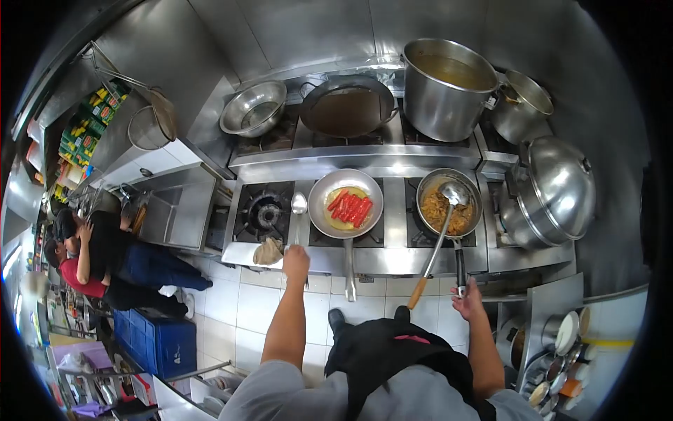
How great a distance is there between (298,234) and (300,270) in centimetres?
28.6

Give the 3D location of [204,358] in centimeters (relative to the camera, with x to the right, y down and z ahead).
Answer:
(-106.6, 122.0, 132.5)

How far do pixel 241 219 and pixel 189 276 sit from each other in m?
1.101

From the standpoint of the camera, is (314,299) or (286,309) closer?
(286,309)

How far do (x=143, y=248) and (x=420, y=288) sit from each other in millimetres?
1609

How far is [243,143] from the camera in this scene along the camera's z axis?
97.3 centimetres

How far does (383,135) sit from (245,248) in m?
0.773

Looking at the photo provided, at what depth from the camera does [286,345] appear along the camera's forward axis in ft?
1.322

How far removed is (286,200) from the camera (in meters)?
0.946

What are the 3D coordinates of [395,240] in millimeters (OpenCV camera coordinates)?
(256, 94, 795)

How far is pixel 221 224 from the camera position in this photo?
1337mm

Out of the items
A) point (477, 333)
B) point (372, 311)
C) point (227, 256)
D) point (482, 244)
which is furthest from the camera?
point (372, 311)

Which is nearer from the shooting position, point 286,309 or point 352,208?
point 286,309

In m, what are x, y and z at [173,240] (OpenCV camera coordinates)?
(-0.831, 0.131, 0.938)

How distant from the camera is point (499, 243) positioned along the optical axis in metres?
0.669

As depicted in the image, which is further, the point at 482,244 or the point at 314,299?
the point at 314,299

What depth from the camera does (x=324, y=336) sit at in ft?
4.341

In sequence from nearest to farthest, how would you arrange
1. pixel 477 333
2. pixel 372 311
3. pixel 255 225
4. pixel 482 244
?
1. pixel 477 333
2. pixel 482 244
3. pixel 255 225
4. pixel 372 311

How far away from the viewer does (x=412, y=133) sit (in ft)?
2.525

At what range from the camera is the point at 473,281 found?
0.542 m

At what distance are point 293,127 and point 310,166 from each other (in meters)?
0.200

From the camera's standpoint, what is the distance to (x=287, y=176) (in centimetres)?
97.7

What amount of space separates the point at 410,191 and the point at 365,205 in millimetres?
201
